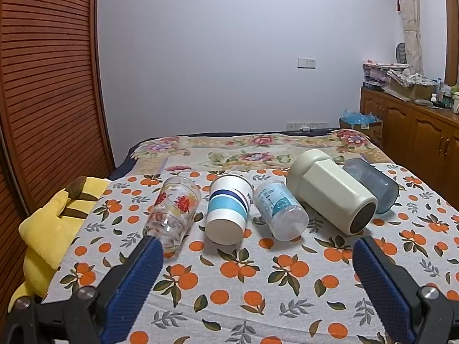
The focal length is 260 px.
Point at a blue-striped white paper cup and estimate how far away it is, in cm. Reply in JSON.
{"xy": [228, 208], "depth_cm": 32.8}
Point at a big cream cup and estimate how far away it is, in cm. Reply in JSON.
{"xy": [330, 198], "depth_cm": 34.7}
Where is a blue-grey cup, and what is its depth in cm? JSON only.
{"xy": [374, 183], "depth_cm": 39.2}
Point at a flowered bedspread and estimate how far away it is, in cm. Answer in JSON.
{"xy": [253, 146], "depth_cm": 143.0}
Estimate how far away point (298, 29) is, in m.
2.02
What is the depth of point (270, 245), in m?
0.34
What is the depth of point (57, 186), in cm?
73.5
